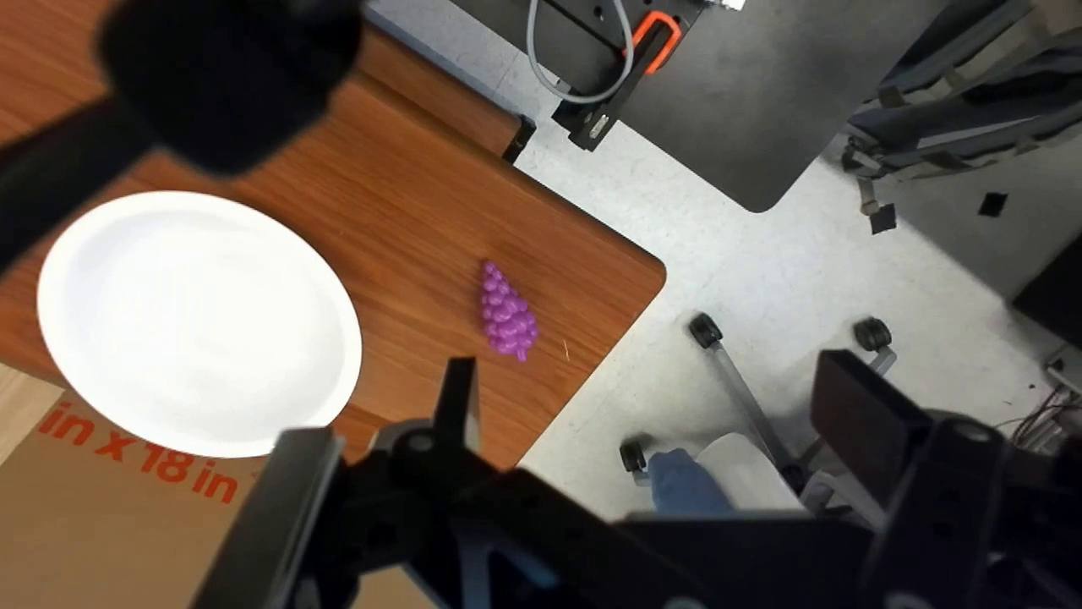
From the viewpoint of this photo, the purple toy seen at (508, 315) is 47.5cm away.
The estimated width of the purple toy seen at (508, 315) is 3.7cm.
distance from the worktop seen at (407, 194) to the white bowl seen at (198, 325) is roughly 19.7cm
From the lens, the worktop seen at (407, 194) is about 45.9cm away.
